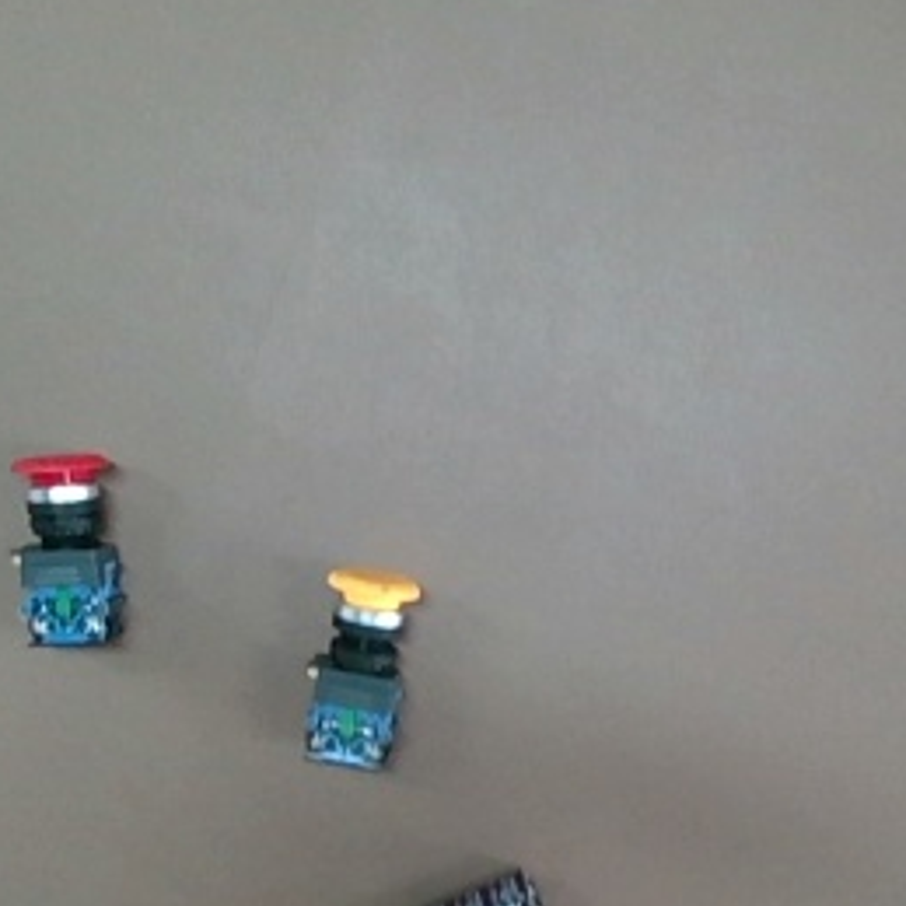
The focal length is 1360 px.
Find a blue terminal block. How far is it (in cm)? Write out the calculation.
Position in the image: (355, 680)
Endpoints: (344, 763), (372, 572)
Size in the image = sqrt((372 - 344)^2 + (763 - 572)^2) = 193 px
Real size ≈ 8.0 cm
Depth = focal length * real size / size in the image = 1360 * 8.0 / 193 = 56.4 cm
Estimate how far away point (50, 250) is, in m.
0.567
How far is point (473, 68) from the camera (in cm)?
55.7
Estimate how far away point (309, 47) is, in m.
0.556
